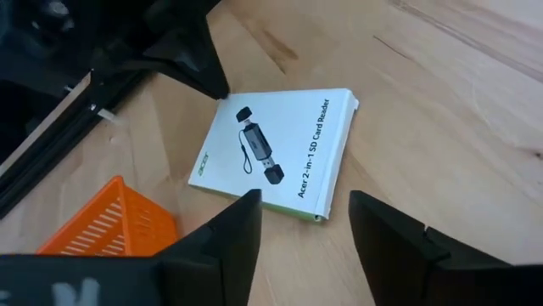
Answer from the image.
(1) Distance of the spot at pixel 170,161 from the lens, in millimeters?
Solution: 269 millimeters.
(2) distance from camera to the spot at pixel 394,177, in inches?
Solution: 6.1 inches.
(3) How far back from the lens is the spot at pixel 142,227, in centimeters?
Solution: 18.3 centimeters.
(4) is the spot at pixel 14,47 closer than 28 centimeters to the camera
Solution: Yes.
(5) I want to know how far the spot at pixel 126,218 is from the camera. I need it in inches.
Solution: 6.9 inches.
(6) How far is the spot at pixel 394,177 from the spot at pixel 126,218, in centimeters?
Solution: 16.6 centimeters.
